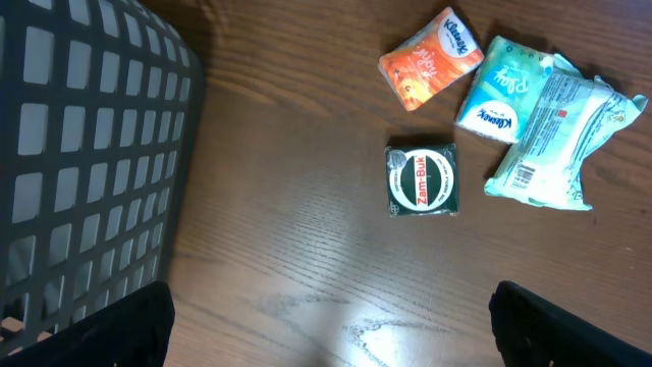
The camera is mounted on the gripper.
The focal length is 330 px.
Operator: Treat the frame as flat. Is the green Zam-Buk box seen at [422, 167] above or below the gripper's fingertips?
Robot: Above
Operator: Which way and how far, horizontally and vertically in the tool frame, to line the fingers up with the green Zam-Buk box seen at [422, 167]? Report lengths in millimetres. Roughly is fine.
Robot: Right by 82 millimetres / down by 44 millimetres
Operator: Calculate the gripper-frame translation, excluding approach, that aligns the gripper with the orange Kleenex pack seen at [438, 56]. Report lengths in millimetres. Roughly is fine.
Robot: Right by 89 millimetres / up by 47 millimetres
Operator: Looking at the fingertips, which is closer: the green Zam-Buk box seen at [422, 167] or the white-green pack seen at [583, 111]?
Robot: The green Zam-Buk box
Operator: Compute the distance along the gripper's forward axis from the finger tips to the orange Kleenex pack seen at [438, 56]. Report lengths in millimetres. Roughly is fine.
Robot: 216 millimetres
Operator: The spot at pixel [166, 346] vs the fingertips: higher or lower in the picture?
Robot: Lower
